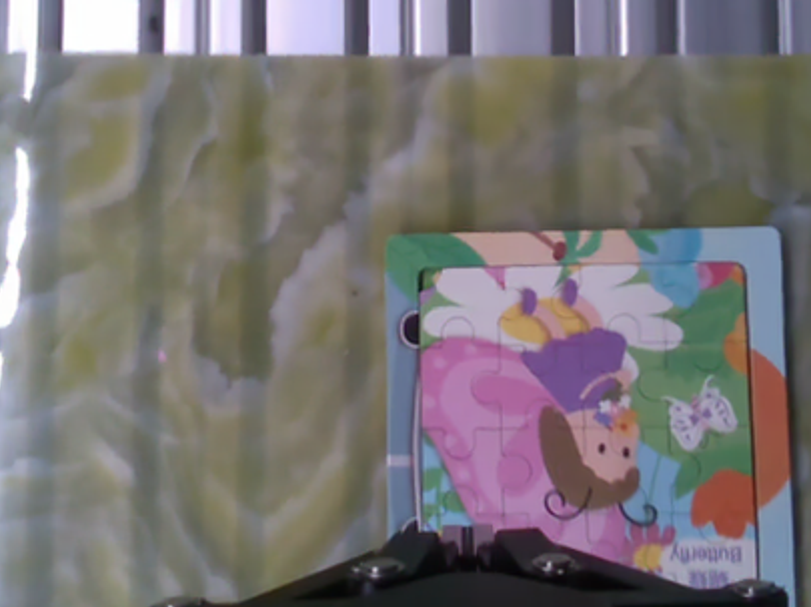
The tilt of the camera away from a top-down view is 7°.
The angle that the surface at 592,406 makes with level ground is 1°.
